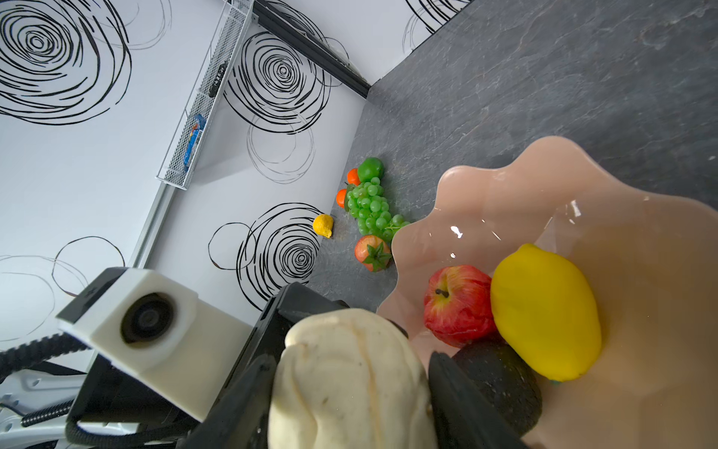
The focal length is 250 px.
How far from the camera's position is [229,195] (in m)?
0.664

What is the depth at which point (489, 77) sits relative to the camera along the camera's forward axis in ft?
1.175

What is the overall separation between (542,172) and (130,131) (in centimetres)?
76.0

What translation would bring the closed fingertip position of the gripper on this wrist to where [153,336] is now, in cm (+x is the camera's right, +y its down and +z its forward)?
(-8.7, -0.3, 1.8)

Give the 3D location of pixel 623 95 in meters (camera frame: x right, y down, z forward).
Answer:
(0.236, -0.103, 0.218)

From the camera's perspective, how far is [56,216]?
513mm

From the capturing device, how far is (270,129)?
708 mm

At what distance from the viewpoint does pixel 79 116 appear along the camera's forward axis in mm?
529

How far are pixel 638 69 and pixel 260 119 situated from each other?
0.704 meters

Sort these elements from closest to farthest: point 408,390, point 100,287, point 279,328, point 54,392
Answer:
point 408,390 < point 100,287 < point 279,328 < point 54,392

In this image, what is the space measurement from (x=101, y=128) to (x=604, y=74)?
83.8 cm

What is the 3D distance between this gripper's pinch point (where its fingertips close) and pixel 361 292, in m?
0.376

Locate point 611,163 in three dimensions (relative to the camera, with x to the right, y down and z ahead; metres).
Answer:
(0.218, -0.047, 0.210)

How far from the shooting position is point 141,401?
6.54 inches

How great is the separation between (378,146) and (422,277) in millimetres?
375

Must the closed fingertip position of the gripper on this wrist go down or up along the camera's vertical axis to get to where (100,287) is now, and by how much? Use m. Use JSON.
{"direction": "up", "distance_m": 0.024}

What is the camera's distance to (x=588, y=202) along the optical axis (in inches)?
7.07

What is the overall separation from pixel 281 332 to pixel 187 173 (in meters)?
0.516

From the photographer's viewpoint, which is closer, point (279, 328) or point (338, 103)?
point (279, 328)

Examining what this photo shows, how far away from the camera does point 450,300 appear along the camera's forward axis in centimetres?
21.4

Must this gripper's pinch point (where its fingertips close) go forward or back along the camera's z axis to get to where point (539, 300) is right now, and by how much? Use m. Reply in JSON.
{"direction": "forward", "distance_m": 0.070}

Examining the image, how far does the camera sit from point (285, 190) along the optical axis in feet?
2.392

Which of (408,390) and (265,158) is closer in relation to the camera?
(408,390)

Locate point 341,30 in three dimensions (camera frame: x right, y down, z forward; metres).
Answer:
(-0.025, -0.491, 0.685)

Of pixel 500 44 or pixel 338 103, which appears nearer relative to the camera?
pixel 500 44

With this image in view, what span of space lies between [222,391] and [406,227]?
0.237 metres

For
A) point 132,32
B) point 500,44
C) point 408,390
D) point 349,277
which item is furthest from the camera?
point 132,32
